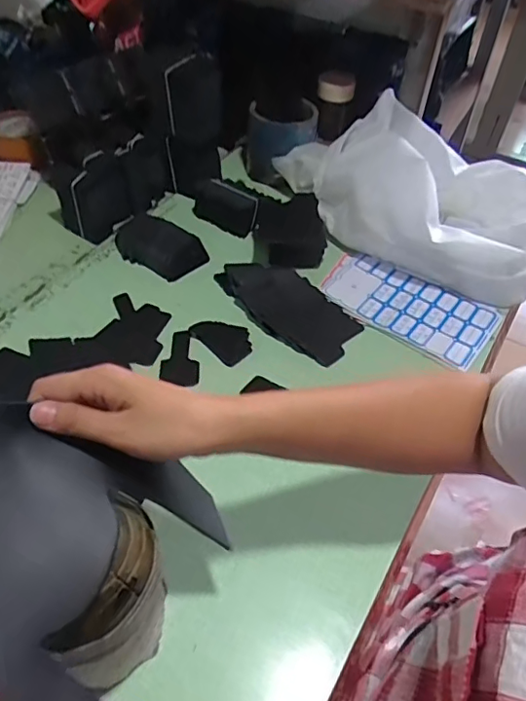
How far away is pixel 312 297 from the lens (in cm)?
69.3

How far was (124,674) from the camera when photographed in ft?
1.394

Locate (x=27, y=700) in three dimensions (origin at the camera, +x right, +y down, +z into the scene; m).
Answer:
(-0.121, 0.180, 0.279)

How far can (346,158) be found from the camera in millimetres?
771

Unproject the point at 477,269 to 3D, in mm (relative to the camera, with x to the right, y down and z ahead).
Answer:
(269, -102, 678)

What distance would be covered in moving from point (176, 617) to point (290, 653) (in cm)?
9.9

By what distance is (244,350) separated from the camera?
2.110 ft

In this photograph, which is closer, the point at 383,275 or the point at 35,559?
the point at 35,559

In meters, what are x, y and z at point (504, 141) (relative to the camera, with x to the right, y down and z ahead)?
(1.082, -0.938, 2.433)

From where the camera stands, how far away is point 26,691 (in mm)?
281

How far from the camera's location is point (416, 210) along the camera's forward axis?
72.5cm

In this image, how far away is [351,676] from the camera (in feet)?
1.461

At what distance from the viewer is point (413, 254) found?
0.698 metres

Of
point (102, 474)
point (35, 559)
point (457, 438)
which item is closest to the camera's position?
point (35, 559)

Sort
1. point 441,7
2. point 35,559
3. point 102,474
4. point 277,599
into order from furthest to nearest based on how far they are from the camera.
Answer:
point 441,7, point 277,599, point 102,474, point 35,559

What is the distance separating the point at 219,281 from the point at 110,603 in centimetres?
46.2

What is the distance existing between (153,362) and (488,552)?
1.346 feet

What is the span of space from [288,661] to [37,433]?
27.9 centimetres

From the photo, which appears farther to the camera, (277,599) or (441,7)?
(441,7)

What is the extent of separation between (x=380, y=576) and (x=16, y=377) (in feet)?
1.431

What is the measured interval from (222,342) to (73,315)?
190 mm

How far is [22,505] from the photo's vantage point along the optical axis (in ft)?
1.065
